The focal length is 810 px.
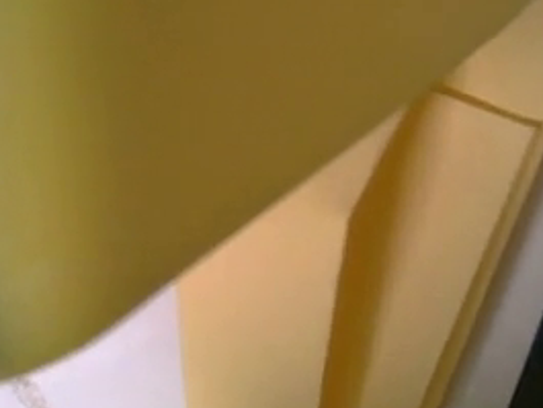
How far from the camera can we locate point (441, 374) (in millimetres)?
77

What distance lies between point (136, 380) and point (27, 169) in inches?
3.04

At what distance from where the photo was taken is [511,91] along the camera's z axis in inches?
2.74

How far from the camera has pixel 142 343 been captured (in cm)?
10.0

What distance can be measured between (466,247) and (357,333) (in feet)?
0.045

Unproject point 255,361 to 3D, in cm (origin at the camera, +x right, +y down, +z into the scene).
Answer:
(-0.2, 1.6, 8.4)

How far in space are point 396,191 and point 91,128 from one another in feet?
0.165

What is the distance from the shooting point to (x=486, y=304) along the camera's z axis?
0.243 feet

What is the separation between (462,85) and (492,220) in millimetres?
12

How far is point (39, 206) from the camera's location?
0.095ft

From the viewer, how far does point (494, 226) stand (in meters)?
0.072

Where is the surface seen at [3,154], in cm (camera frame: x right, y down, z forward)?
(-1.0, -0.2, 2.8)

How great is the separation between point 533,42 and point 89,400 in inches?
2.82

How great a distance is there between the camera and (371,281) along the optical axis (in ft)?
0.255

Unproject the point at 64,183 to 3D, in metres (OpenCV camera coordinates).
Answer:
(-0.007, -0.001, 0.029)

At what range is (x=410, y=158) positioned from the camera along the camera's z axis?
0.245 feet

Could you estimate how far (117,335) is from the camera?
0.335ft
